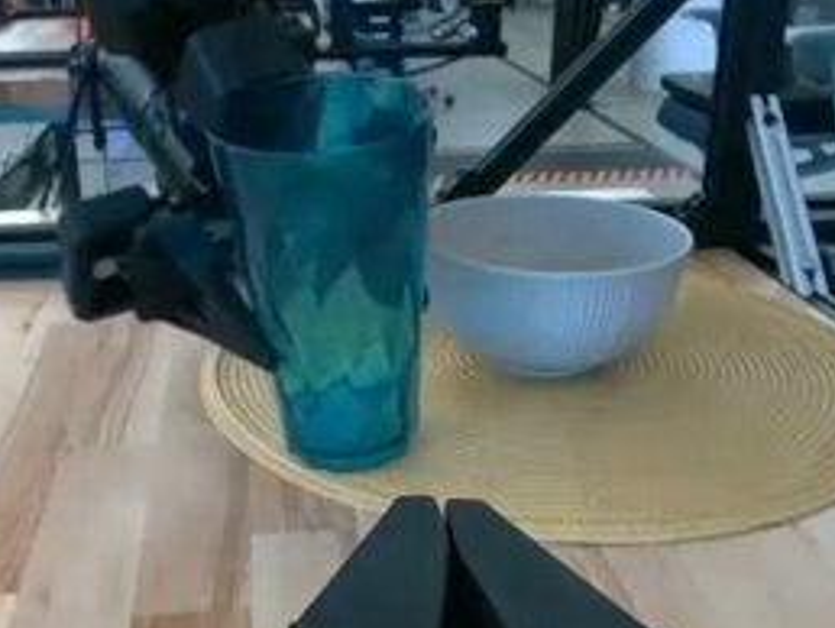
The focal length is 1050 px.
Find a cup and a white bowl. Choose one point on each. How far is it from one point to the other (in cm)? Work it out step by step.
Cup: pixel (347, 338), depth ~ 43.2 cm
White bowl: pixel (522, 302), depth ~ 52.9 cm
Difference across the image ~ 8.9 cm
Depth difference = 52.9 - 43.2 = 9.7 cm
Straight-line distance = sqrt(difference across the image**2 + depth difference**2) = sqrt(8.9**2 + 9.7**2) = 13.2 cm
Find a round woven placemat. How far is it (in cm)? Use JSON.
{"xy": [736, 425], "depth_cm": 52.5}
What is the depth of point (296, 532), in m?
0.443
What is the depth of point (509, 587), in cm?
8.4
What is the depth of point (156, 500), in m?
0.470
